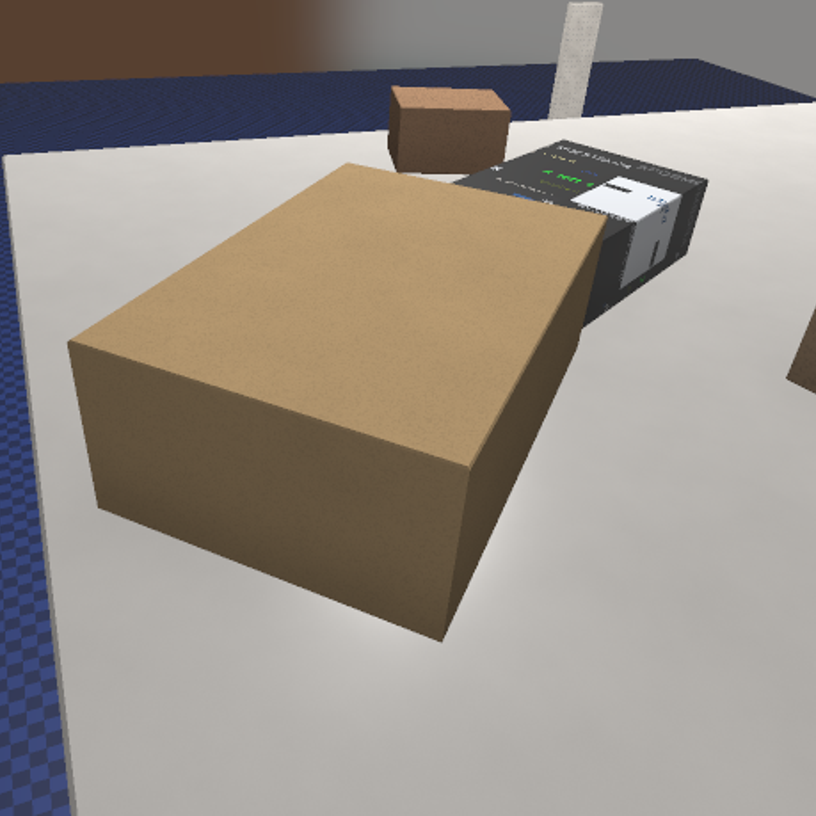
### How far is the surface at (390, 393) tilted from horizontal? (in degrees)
0

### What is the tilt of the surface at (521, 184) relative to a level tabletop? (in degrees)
0

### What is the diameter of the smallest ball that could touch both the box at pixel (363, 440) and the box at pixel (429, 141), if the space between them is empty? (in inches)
9

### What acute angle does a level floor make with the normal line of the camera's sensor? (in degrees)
35

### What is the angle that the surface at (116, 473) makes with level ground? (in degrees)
90

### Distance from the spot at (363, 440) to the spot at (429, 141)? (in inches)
19

